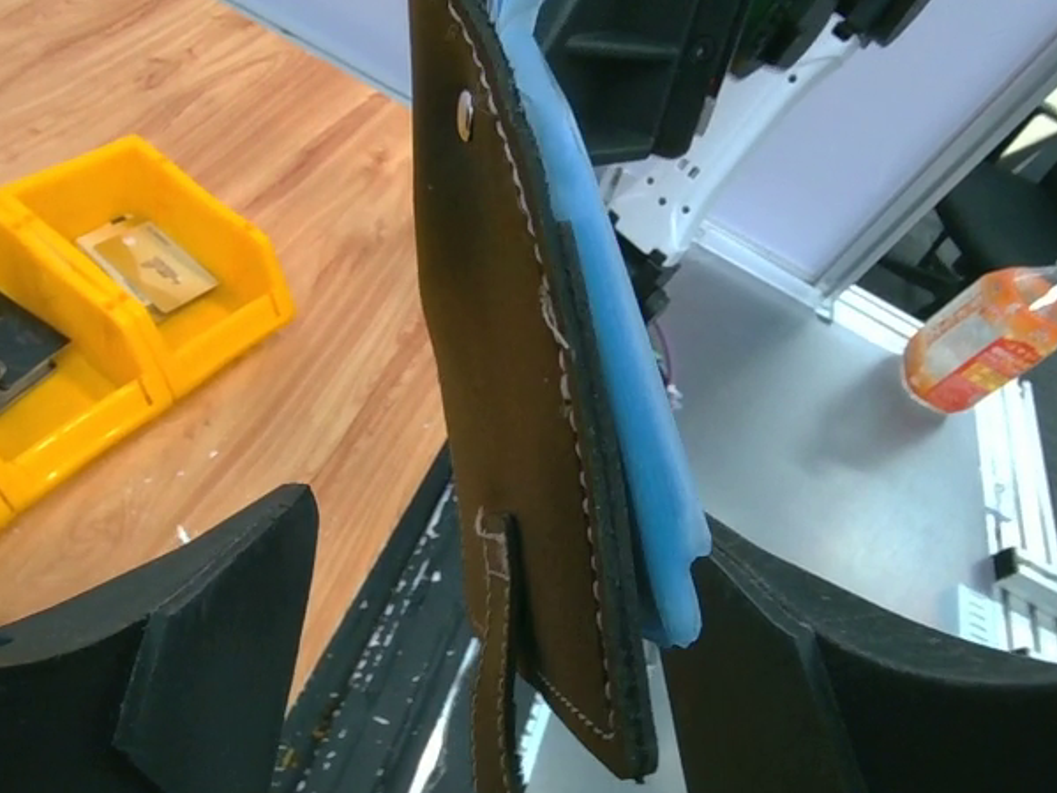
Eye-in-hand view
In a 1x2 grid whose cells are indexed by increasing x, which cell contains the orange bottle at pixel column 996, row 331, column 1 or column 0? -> column 1
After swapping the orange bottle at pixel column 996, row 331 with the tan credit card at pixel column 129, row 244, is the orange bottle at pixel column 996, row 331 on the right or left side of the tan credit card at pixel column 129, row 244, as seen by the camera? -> left
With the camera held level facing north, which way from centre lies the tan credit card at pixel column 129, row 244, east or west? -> west
